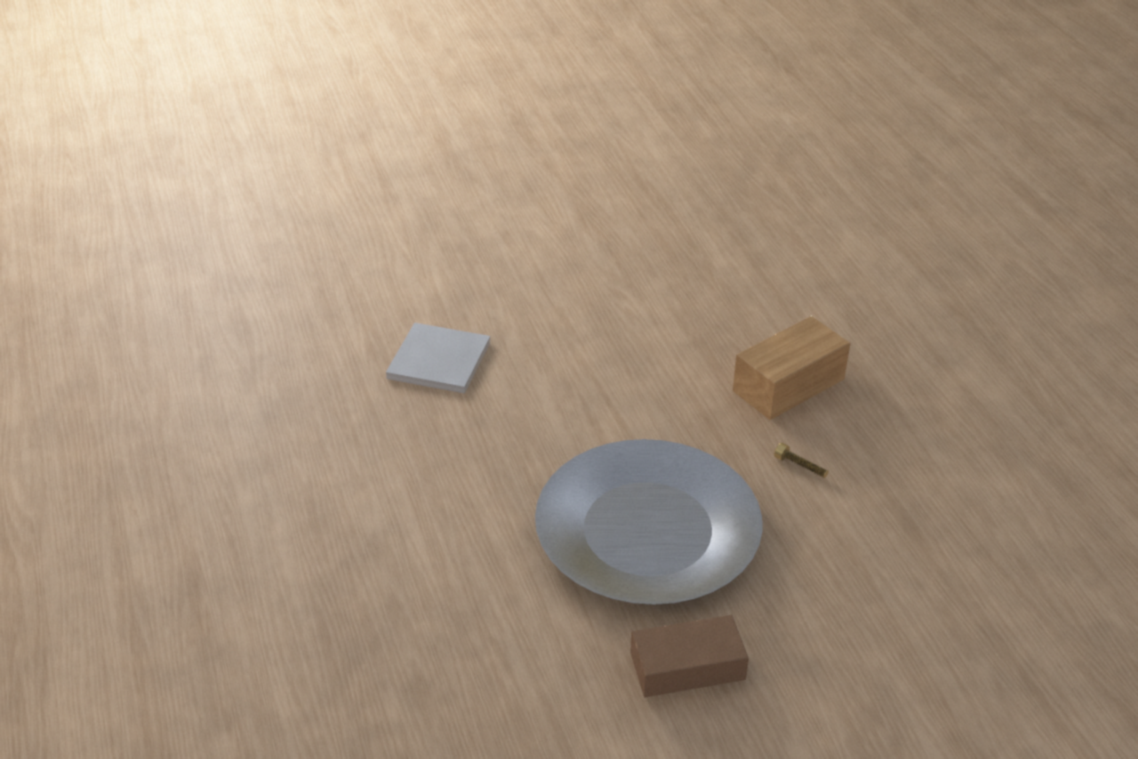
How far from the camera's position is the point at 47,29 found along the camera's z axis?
1.95 m

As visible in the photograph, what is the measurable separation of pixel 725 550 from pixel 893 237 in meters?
0.53

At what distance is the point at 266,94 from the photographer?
71.28 inches

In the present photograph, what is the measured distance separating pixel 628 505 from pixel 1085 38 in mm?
1105

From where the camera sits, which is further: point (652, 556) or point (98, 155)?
point (98, 155)

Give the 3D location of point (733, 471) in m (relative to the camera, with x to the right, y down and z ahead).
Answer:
(0.147, 0.082, 1.263)

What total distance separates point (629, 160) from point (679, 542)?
62.3 centimetres

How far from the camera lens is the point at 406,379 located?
54.28 inches

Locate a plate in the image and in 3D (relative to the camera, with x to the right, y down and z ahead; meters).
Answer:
[648,521], at (0.070, 0.124, 1.235)

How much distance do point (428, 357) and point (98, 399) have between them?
1.049ft

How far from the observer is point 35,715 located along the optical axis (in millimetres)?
1084

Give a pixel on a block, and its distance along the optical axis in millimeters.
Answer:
[790,367], 1326 millimeters

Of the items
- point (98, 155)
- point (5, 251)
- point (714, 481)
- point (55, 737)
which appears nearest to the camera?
point (55, 737)

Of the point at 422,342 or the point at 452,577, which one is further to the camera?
the point at 422,342

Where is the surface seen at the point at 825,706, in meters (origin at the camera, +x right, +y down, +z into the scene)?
(0.198, 0.252, 1.092)

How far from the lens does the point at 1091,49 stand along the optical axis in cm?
190.7

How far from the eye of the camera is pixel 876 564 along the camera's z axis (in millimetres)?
1203

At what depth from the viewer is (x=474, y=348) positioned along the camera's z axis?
4.619 feet

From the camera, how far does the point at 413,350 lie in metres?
1.41
